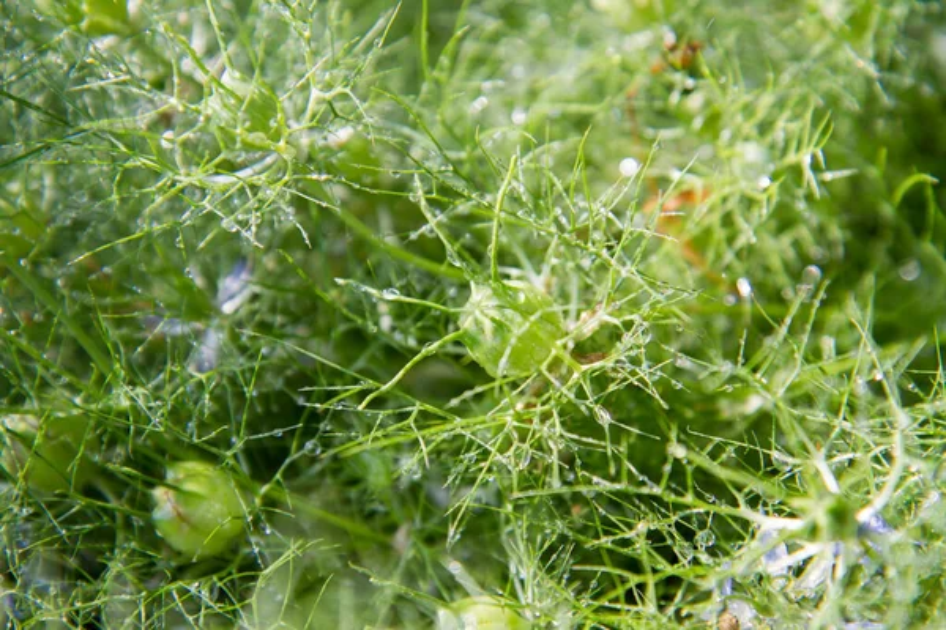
the green seed capsule at (x=510, y=328) width estimate: 1.7 centimetres.
the green seed capsule at (x=510, y=328) distance from lens: 22.4 centimetres.
